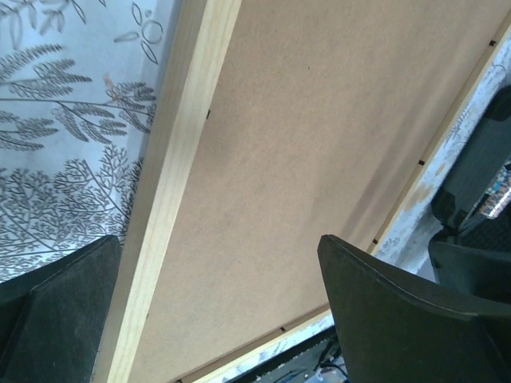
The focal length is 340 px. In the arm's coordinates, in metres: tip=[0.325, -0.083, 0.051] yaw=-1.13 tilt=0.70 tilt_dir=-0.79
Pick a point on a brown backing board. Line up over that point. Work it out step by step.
Brown backing board: pixel (347, 69)
Spot straight below the gripper: (179, 199)
Offset right in the image ~ 0.120 m
Offset up in the image ~ 0.042 m
Image right, in the arm's axes = (cos(yaw), sin(yaw)) = (cos(-1.13), sin(-1.13)) = (0.427, -0.904)
Image up, in the arm's axes = (-sin(yaw), cos(yaw)) = (0.904, 0.427)
Move = offset right * image right + offset up * image up = 0.120 * (0.427, -0.904) + 0.042 * (0.904, 0.427) = (0.089, -0.091) m
Target = tip + move = (0.325, -0.083) + (0.089, -0.091) = (0.414, -0.174) m
Distance to move = sqrt(0.089**2 + (-0.091)**2) = 0.127 m
Already lined up (within 0.02 m)? 0.127 >= 0.02, so no
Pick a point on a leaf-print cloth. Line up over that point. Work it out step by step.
Leaf-print cloth: pixel (23, 77)
Spot straight below the gripper: (179, 199)
Offset right in the image ~ -0.048 m
Offset up in the image ~ 0.070 m
Image right, in the arm's axes = (cos(yaw), sin(yaw)) = (cos(-1.13), sin(-1.13)) = (0.427, -0.904)
Image up, in the arm's axes = (-sin(yaw), cos(yaw)) = (0.904, 0.427)
Move = offset right * image right + offset up * image up = -0.048 * (0.427, -0.904) + 0.070 * (0.904, 0.427) = (0.043, 0.073) m
Target = tip + move = (0.325, -0.083) + (0.043, 0.073) = (0.368, -0.010) m
Distance to move = sqrt(0.043**2 + 0.073**2) = 0.085 m
Already lined up (within 0.02 m)? 0.085 >= 0.02, so no
